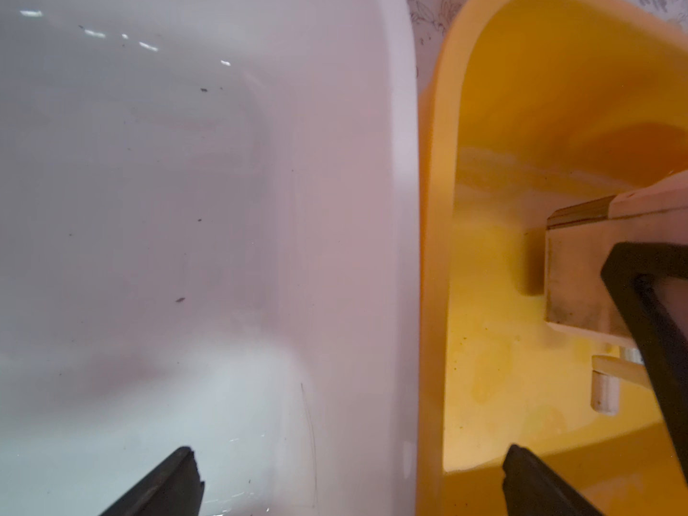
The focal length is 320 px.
Which is closest to the camera between point [153, 281] and point [395, 473]? Format: JSON -> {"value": "point [395, 473]"}
So how far away from us is point [162, 397] in this picture in centimetres? Format: JSON -> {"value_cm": 12.0}
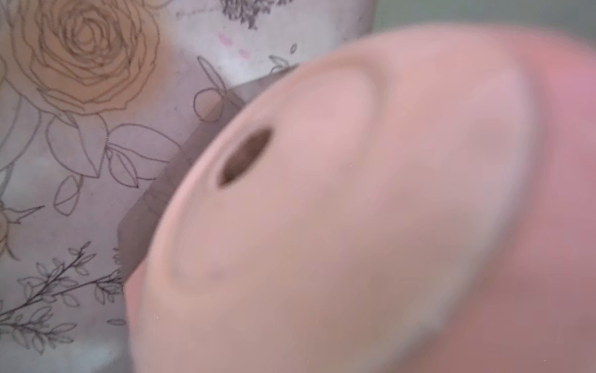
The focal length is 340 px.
So how far away from us is point [107, 125] in this picture in centimetres? Format: JSON -> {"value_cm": 8.1}
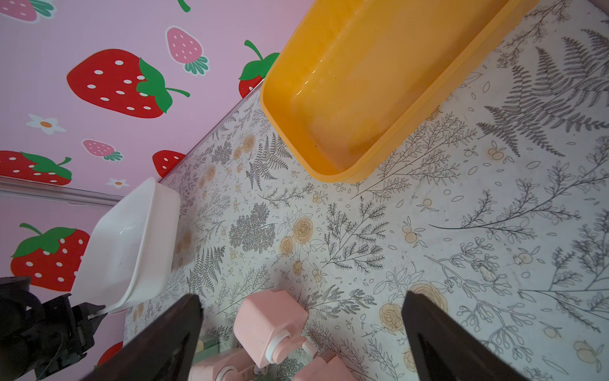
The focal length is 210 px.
So how far away from us is point [477, 237] in this picture in centimetres? Format: JSON -> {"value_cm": 21.6}
